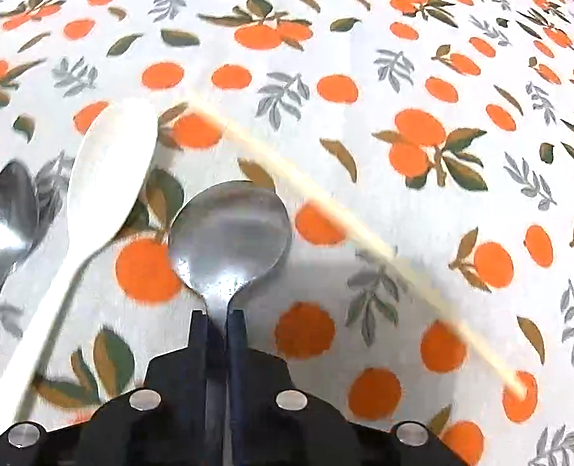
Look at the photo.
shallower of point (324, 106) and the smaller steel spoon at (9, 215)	smaller steel spoon at (9, 215)
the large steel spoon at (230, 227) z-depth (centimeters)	13.6
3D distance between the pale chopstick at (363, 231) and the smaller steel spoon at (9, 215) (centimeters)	13.9
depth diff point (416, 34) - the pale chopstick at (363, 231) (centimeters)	6.4
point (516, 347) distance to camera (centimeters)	13.8
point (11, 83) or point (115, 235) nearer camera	point (115, 235)
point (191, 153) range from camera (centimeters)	15.7
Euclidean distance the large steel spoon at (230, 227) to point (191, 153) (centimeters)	4.3
